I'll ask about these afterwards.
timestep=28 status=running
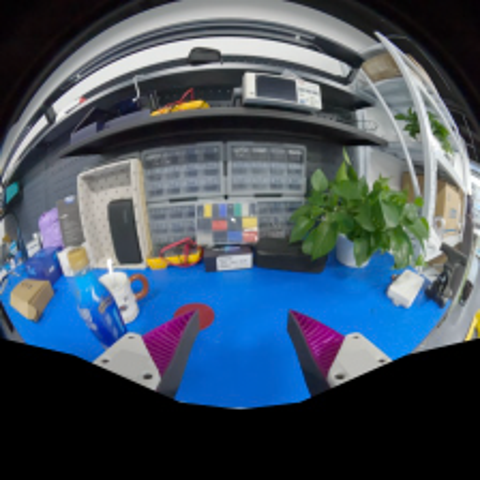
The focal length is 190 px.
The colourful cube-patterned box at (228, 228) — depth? Around 58.9 centimeters.
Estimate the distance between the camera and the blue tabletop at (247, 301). Around 43.0 centimeters.
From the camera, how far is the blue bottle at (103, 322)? Around 17.3 centimeters.
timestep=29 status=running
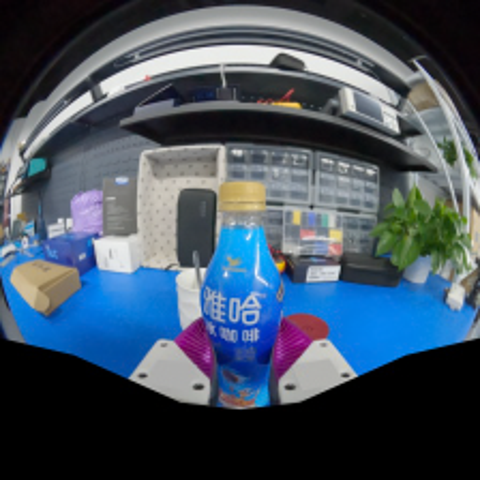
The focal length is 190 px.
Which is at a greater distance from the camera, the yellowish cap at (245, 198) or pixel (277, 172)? Pixel (277, 172).
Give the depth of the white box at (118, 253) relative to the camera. Around 45.3 centimeters.
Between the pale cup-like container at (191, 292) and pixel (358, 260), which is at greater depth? Pixel (358, 260).
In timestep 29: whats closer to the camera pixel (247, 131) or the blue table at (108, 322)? The blue table at (108, 322).
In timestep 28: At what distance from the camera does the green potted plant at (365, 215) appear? Around 35.8 centimeters.
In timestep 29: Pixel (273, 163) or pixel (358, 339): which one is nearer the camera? Pixel (358, 339).
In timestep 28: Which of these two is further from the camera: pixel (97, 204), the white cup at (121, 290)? Pixel (97, 204).
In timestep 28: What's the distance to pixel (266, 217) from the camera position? Around 66.0 centimeters.
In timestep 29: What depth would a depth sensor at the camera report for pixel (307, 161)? Around 53.7 centimeters.
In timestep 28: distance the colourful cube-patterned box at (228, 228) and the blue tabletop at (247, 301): Around 24.8 centimeters.
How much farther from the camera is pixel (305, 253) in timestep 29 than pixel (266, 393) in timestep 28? 31.5 centimeters.
